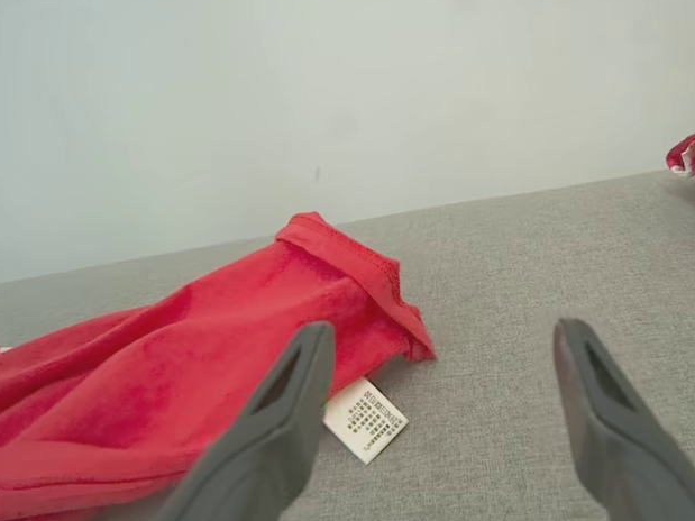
From the viewpoint of this photo, the label at [364, 420] is 23.7 centimeters away.
The vector from the spot at pixel [404, 447] to the label at [364, 420] has a length of 2.2 centimeters.
The distance separating the spot at pixel [14, 409] and the spot at pixel [446, 301] is roughly 20.7 centimeters.
